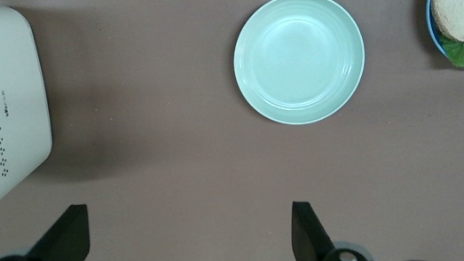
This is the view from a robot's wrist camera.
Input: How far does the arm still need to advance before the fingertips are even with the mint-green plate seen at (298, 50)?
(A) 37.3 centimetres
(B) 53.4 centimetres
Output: A
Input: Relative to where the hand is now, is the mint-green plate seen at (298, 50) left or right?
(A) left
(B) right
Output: B
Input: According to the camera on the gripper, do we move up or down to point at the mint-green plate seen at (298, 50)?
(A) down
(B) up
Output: B
